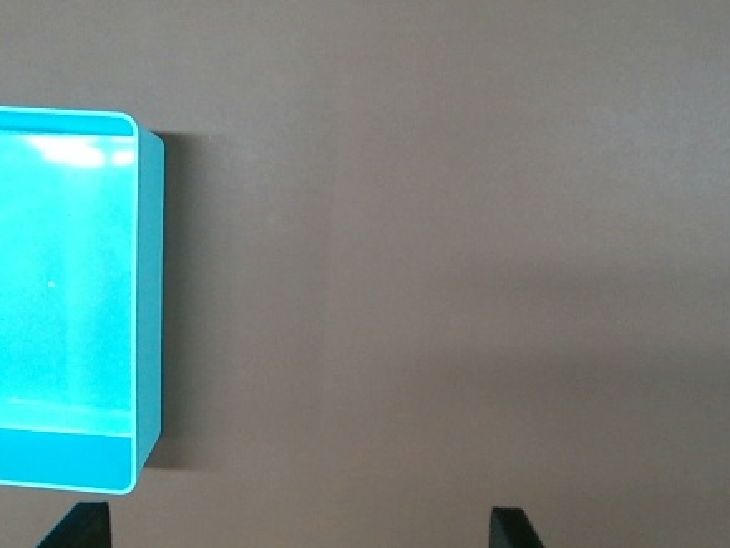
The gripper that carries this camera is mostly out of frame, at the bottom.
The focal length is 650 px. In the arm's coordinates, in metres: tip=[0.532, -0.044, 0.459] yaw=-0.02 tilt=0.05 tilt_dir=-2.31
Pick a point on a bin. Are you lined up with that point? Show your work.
Bin: pixel (146, 293)
Going straight down, the gripper lands at: (347, 306)
Gap right in the picture ≈ -0.176 m
Gap up in the picture ≈ 0.021 m
Picture right, in the arm's axes = (cos(yaw), sin(yaw)) = (cos(-0.02), sin(-0.02)) = (1.000, -0.020)
Picture up, in the arm's axes = (-sin(yaw), cos(yaw)) = (0.020, 1.000)
Move = gap right × picture right + gap up × picture up = -0.176 × (1.000, -0.020) + 0.021 × (0.020, 1.000) = (-0.176, 0.025) m
New position = tip + move = (0.532, -0.044) + (-0.176, 0.025) = (0.356, -0.019) m
Length of the move = √((-0.176)² + 0.025²) = 0.178 m
Lined up (within 0.02 m)? 0.178 ≥ 0.02, so no
